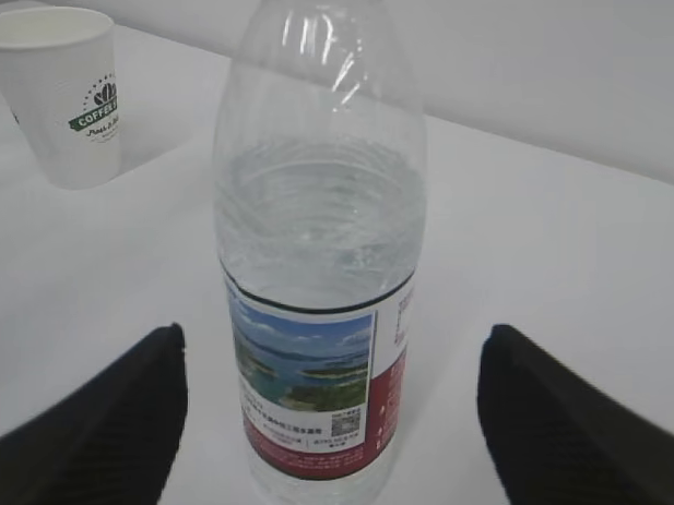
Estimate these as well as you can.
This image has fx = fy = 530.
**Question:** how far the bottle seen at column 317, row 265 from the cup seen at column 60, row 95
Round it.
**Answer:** 31 cm

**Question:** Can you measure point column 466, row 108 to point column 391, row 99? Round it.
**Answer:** 8 cm

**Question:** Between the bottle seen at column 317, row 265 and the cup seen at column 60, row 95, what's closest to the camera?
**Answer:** the bottle

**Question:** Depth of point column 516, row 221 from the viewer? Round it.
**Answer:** 40 cm

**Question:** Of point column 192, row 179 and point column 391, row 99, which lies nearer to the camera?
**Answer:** point column 192, row 179

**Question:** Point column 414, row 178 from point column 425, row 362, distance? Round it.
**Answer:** 18 cm

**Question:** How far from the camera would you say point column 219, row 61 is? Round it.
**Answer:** 65 cm

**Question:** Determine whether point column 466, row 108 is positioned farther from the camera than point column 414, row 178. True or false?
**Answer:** true

